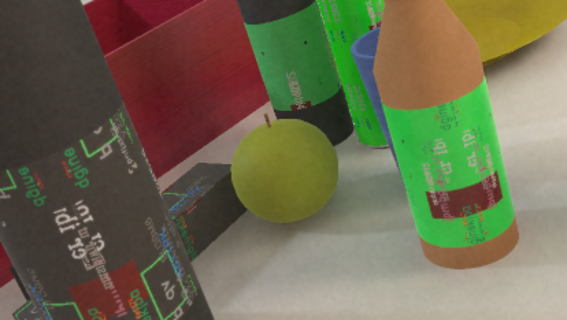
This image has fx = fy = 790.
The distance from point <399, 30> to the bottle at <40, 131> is 18.5 cm.
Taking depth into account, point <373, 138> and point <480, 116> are 19.5 cm apart.
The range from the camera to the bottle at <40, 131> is 35.3 cm.
